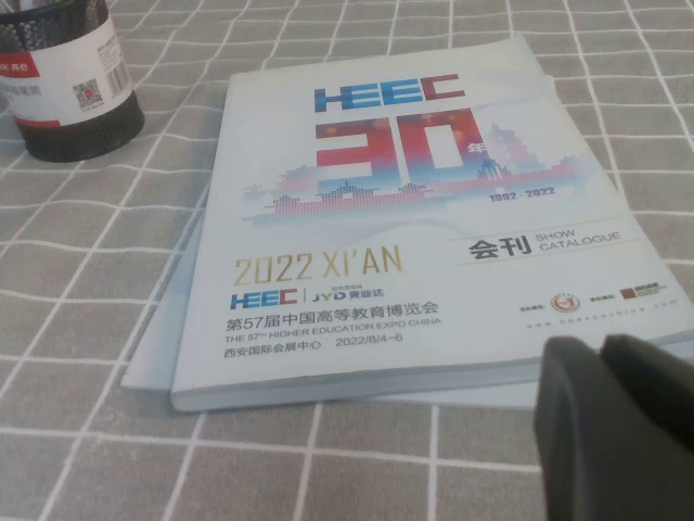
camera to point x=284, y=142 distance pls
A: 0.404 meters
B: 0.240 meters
A
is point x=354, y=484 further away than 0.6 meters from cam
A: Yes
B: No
B
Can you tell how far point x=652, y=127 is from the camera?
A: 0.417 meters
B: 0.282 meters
A
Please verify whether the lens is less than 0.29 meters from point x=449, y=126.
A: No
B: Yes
A
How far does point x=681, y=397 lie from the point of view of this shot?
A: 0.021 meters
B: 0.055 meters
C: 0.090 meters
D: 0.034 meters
C
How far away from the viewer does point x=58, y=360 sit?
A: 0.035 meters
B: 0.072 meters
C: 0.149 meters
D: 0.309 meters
D
